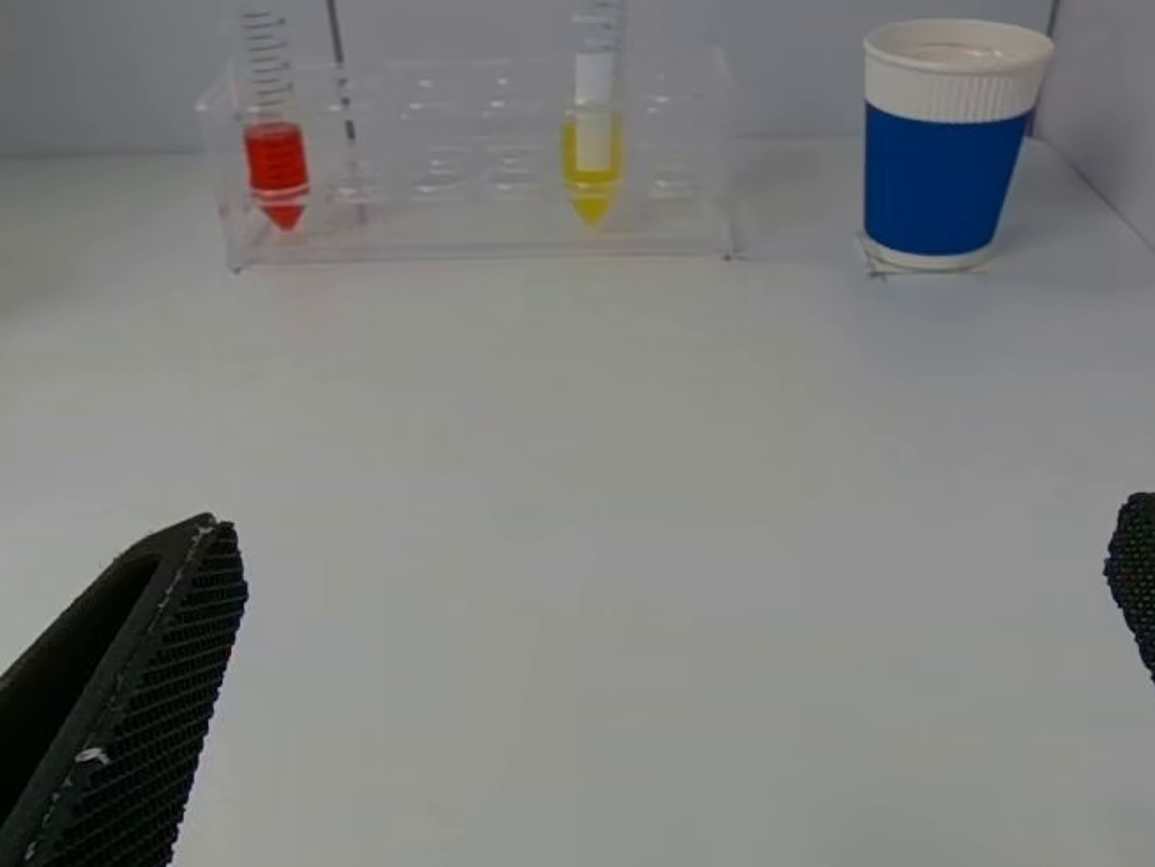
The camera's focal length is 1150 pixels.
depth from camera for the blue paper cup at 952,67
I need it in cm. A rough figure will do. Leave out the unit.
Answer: 45
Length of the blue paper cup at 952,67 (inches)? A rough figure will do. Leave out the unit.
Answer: 4
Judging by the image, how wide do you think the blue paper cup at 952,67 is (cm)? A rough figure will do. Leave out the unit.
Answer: 6
